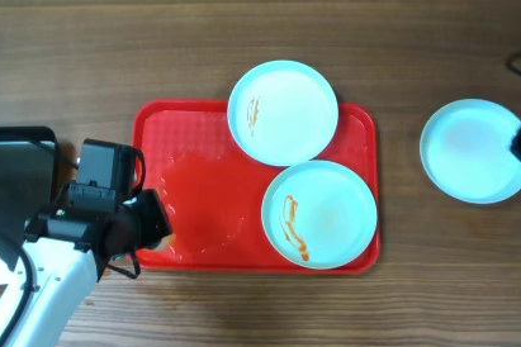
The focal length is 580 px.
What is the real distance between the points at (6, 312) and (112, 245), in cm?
13.1
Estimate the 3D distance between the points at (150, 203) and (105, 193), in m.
0.123
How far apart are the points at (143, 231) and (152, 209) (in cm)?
3.2
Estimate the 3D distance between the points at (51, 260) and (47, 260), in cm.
0.3
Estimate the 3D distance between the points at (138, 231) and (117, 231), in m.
0.109
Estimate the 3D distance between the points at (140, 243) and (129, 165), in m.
0.126
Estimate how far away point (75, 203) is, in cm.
61.6
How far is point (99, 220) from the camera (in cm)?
56.0
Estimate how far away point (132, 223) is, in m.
0.681
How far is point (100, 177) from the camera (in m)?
0.612
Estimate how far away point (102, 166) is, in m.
0.611
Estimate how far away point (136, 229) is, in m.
0.691
